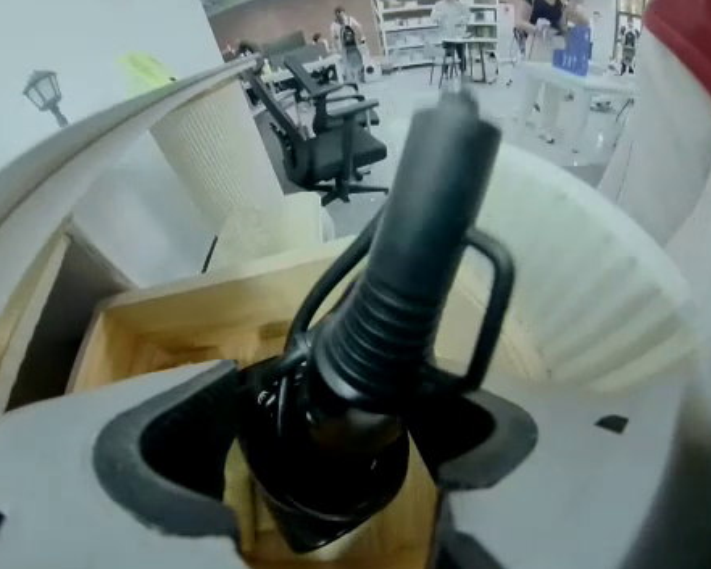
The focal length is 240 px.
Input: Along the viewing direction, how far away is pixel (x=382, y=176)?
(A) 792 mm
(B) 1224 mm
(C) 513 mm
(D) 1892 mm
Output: (D)
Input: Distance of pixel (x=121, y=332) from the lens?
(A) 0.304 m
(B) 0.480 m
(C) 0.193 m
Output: (C)
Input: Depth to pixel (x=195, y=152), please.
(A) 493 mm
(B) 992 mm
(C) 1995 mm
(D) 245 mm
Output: (A)
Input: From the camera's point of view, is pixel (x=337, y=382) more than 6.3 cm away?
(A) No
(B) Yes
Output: (B)
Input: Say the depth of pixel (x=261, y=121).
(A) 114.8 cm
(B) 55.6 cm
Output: (A)
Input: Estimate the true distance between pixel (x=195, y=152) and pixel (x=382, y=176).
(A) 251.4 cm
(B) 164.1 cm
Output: (B)
